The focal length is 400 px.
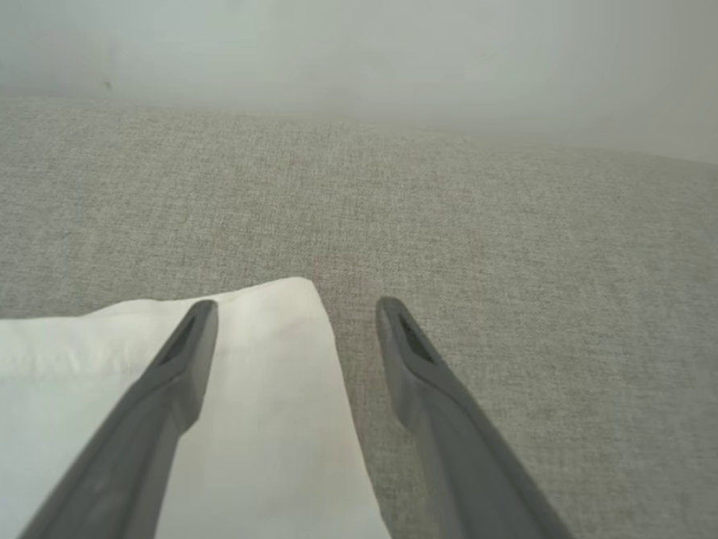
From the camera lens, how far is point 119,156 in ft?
0.481

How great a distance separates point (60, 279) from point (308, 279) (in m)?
0.078

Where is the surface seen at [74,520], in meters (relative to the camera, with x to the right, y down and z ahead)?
(-0.039, 0.035, 0.047)

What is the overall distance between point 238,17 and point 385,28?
0.103 meters

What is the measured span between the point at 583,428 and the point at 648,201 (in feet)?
0.333

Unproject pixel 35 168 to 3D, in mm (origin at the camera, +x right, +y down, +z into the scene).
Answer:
(-123, -39, 138)

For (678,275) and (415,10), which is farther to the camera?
(415,10)

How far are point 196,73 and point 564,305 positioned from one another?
1.026 ft

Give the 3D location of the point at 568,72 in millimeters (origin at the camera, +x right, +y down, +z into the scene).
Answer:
(152, -143, 314)

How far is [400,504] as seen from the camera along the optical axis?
97 millimetres

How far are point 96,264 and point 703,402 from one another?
0.185 meters

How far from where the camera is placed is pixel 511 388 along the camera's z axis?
0.112m

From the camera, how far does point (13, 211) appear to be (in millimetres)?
126

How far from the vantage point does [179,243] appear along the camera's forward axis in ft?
0.413

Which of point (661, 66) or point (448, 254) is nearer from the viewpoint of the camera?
point (448, 254)

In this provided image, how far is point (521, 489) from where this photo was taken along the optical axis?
0.197 feet

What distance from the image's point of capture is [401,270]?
0.427ft

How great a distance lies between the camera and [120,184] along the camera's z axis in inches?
5.43

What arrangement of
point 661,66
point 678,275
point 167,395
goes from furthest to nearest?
point 661,66
point 678,275
point 167,395

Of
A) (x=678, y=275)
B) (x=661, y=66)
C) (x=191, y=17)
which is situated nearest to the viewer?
(x=678, y=275)

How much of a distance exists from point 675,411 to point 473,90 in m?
0.275

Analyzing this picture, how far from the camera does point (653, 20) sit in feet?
0.932

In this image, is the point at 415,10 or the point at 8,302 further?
the point at 415,10
